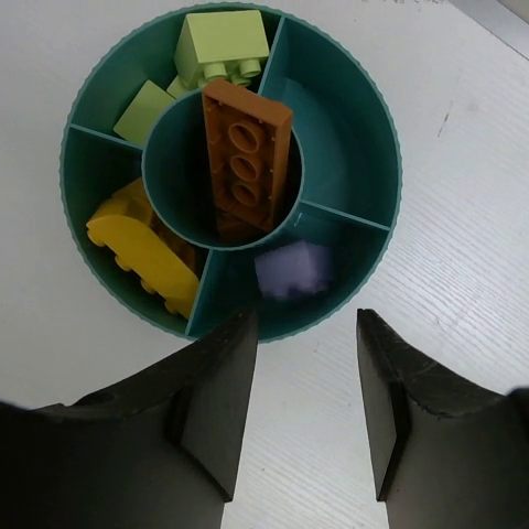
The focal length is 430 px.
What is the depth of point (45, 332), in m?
0.28
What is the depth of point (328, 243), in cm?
24.8
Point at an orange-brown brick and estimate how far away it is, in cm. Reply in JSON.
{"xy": [247, 126], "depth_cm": 15.4}
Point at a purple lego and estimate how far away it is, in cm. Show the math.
Position in the image: (297, 270)
Edge pixels: (258, 277), (330, 263)
Size in pixels = √((330 - 258)² + (277 - 263)²) = 73 px
Real size ≈ 3.9 cm
Distance = focal length × real size / size in pixels = 430 × 3.9 / 73 = 23.0 cm
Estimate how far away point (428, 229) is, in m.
0.29
